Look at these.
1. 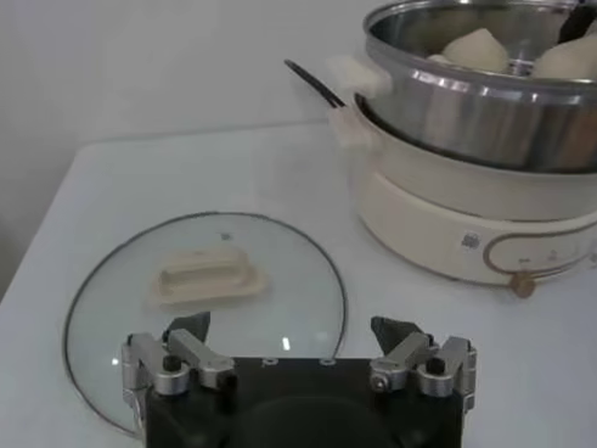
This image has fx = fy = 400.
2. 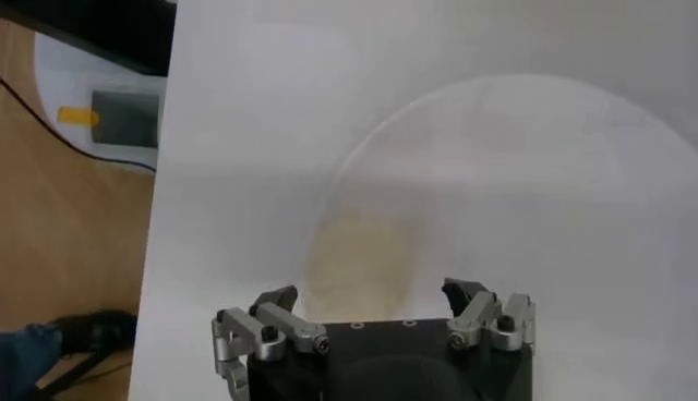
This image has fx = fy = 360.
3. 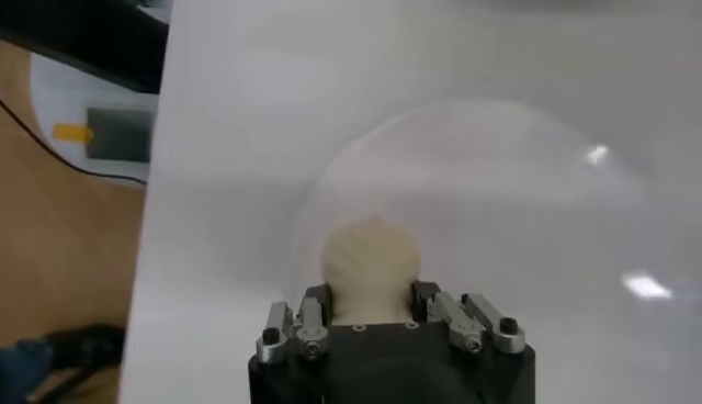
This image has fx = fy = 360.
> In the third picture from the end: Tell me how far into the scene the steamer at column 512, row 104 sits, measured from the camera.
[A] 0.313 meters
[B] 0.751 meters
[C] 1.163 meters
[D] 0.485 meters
[A] 0.313 meters
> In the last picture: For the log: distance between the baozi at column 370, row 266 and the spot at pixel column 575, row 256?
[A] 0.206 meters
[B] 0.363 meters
[A] 0.206 meters
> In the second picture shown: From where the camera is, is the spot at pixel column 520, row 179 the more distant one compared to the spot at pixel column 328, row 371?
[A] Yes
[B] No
[A] Yes
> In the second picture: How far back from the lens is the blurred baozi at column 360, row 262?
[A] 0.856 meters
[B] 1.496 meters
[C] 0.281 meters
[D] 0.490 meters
[C] 0.281 meters
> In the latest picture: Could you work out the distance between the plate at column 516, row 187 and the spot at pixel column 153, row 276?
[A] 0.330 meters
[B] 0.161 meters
[A] 0.330 meters
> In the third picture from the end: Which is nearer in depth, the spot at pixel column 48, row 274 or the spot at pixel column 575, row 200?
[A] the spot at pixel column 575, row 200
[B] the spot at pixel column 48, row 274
[A] the spot at pixel column 575, row 200
